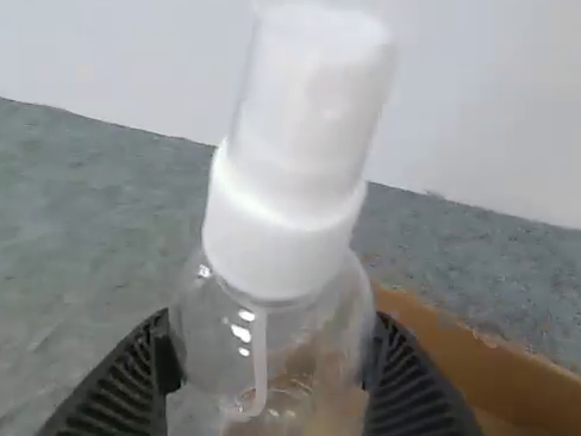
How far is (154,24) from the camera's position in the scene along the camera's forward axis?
1.608 feet

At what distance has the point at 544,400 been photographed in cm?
33.6

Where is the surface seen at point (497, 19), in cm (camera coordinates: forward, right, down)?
(41.0, 15.8, -15.1)

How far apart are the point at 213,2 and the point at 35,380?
1.069ft

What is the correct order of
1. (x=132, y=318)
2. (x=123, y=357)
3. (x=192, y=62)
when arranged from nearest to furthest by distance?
(x=123, y=357) < (x=132, y=318) < (x=192, y=62)

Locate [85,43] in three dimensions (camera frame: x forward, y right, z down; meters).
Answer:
(0.521, -0.198, -0.168)

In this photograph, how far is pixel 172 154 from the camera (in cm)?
52.0

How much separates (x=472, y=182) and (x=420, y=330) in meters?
0.216

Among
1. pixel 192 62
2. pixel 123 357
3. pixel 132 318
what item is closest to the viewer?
pixel 123 357

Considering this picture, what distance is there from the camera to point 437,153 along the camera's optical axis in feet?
1.654

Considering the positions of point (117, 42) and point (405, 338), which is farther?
point (117, 42)

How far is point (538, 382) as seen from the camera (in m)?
0.331

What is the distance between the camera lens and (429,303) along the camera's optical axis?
1.413 ft

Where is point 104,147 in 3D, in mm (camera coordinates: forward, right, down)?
(521, -180, -68)

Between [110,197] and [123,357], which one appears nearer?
[123,357]

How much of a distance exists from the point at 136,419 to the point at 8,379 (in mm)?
315

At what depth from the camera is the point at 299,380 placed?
112 mm

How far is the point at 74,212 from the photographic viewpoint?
1.509 ft

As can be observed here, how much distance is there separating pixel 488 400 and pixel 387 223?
0.178 m

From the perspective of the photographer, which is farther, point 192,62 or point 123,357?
point 192,62

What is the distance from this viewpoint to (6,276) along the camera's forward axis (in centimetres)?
41.1

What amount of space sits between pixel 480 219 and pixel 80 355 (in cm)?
35.6

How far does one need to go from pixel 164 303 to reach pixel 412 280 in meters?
0.201
